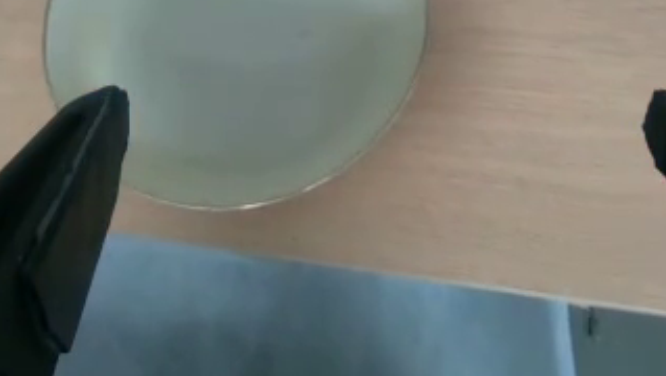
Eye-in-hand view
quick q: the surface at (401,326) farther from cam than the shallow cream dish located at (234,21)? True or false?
true

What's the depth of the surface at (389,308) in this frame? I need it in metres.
The camera is 1.007 metres from the surface at (389,308).

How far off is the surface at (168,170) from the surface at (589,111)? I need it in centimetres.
They're about 16.1 centimetres apart.

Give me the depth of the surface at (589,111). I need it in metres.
Depth: 0.258 metres.

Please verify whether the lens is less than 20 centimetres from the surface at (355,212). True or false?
false

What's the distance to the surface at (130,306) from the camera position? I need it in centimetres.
The depth is 106.8 centimetres.

